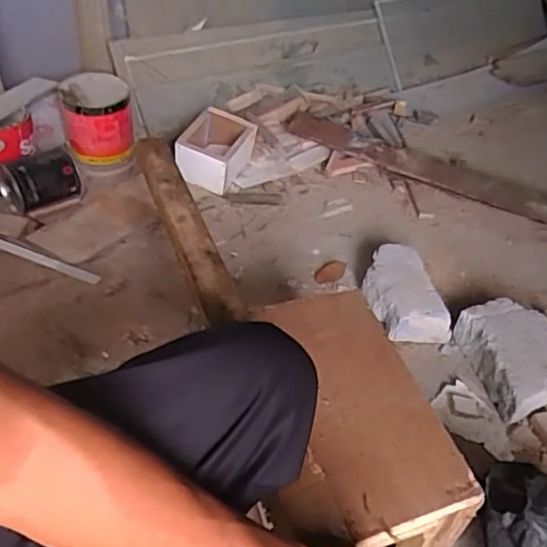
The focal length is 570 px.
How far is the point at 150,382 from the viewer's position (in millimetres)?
465

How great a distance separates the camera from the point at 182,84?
1.454 metres

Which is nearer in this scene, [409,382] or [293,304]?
[409,382]

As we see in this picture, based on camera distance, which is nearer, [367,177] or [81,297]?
[81,297]

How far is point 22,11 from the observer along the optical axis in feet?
4.047

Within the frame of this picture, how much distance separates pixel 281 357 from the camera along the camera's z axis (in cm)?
49.8

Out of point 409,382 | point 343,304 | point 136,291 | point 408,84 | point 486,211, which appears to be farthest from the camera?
point 408,84

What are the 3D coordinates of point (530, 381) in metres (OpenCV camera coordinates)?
(0.412, 0.172, 0.894)

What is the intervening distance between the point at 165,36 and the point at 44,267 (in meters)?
0.671

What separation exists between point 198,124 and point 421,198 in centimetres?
56.7

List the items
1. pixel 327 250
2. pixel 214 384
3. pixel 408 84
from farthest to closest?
pixel 408 84 > pixel 327 250 > pixel 214 384

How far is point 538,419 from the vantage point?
0.898 meters

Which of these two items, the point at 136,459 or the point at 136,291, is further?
the point at 136,291

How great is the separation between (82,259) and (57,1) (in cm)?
59.4

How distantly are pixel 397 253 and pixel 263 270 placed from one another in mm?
267

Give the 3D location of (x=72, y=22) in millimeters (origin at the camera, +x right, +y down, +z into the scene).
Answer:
(-448, -564, 1300)

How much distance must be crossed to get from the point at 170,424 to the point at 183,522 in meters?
0.083

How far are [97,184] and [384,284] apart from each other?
2.256 feet

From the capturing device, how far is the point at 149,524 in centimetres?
37.7

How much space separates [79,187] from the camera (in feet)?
4.020

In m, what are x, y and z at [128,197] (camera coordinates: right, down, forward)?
(-0.315, -0.169, 1.281)

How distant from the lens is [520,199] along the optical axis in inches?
54.28

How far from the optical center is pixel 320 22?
165.7 centimetres
